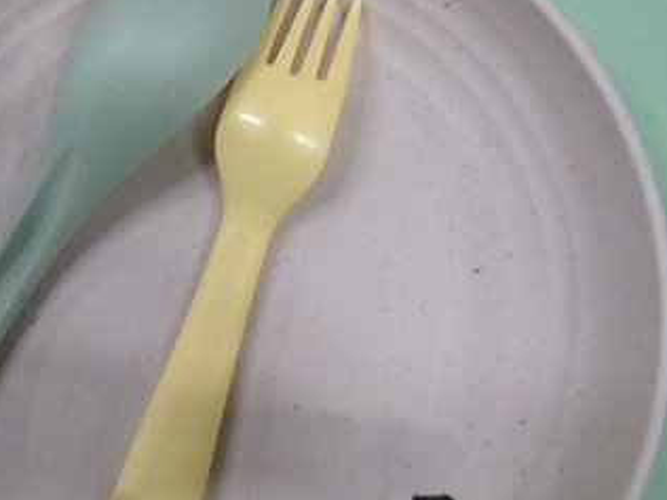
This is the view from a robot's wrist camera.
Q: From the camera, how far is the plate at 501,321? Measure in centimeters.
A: 19.6 centimeters.
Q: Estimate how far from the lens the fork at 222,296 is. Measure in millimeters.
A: 191 millimeters.
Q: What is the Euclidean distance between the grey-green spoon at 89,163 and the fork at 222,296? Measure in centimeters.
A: 4.4 centimeters.
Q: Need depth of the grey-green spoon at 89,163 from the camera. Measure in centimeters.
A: 17.7 centimeters.
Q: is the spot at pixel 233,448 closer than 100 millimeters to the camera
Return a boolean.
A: False
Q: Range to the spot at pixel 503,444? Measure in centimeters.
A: 19.8 centimeters.
